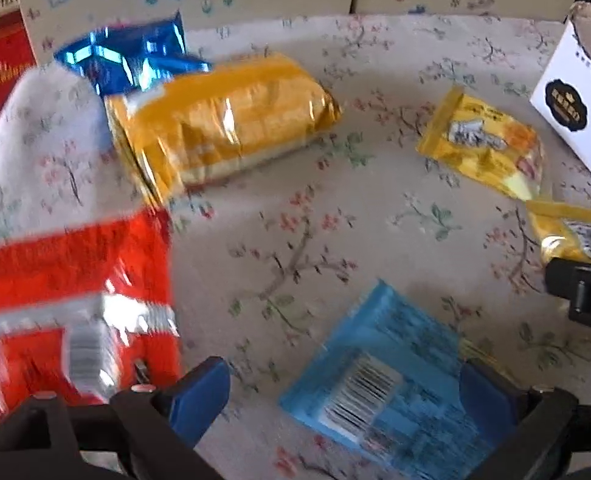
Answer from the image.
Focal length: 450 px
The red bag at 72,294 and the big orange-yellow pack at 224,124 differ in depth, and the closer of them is the red bag.
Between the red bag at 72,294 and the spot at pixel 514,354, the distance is 189 mm.
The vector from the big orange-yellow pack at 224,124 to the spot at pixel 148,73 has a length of 60 mm.
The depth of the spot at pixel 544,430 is 70 mm.
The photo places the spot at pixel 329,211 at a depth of 223 mm.
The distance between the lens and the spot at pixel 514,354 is 183 mm.
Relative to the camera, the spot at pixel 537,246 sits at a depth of 218 mm.
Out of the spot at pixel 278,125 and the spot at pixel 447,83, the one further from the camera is the spot at pixel 447,83.
